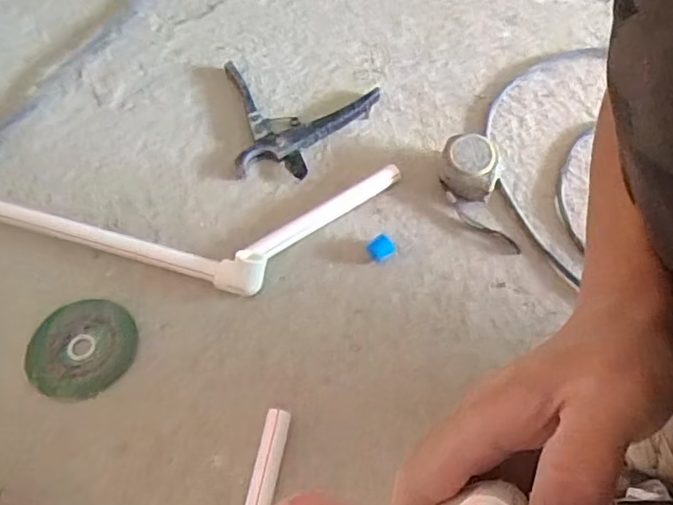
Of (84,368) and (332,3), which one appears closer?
(84,368)

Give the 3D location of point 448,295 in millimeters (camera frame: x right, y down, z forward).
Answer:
(112, 42, 556)

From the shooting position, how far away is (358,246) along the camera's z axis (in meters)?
0.581

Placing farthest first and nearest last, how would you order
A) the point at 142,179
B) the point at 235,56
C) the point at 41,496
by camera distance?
the point at 235,56 → the point at 142,179 → the point at 41,496

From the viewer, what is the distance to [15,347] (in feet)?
1.752

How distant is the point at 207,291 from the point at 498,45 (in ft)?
1.571

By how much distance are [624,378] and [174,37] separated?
2.216 ft

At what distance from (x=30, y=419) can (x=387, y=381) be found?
0.305 meters

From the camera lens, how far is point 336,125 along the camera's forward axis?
0.644 m

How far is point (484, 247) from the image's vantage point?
578mm

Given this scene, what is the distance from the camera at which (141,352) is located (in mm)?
536

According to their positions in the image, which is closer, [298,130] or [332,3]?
[298,130]

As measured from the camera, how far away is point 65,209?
61.4 cm

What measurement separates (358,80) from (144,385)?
0.419m

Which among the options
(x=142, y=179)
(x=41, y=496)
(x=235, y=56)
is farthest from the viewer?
(x=235, y=56)

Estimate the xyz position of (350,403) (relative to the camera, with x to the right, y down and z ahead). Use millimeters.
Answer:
(13, 135, 508)

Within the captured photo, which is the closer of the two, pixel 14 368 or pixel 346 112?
pixel 14 368

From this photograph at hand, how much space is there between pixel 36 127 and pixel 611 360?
647mm

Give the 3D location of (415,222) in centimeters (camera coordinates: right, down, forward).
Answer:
(8.3, -3.1, 59.2)

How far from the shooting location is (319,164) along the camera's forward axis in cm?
62.7

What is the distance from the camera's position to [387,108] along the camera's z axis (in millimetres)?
668

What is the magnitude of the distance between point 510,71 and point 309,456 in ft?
1.696

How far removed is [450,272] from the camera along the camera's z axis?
56.9 centimetres
